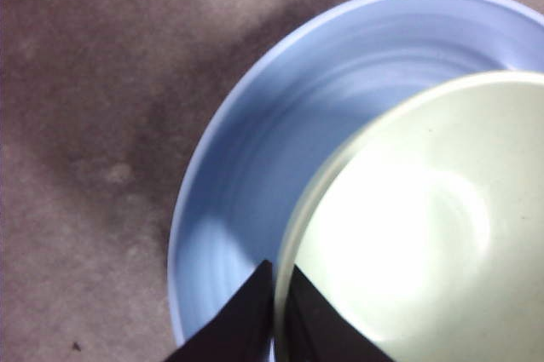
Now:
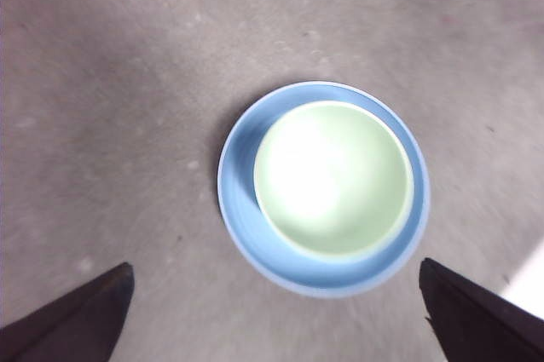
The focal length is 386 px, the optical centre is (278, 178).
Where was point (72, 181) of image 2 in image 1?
out of view
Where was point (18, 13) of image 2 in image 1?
out of view
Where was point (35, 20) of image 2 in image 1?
out of view
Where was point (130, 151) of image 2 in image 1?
out of view
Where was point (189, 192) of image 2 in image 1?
[105, 240]
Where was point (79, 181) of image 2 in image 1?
out of view
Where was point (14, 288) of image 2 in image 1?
out of view
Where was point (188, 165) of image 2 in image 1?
[106, 173]
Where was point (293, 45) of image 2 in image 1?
out of view
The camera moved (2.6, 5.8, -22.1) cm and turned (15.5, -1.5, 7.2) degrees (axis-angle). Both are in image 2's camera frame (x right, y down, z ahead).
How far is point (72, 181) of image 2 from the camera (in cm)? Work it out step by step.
Match in image 1: out of view, so can't triangulate
Estimated depth ≈ 34.5 cm
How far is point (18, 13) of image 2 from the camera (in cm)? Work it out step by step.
Match in image 1: out of view, so can't triangulate
Estimated depth ≈ 36.3 cm
